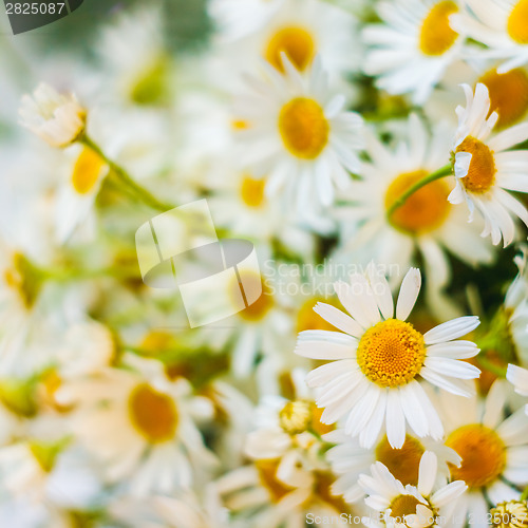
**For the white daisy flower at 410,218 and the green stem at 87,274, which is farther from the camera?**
The green stem

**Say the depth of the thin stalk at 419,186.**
12.2 centimetres

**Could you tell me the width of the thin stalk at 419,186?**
0.1 centimetres

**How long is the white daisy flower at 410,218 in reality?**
2.7 centimetres

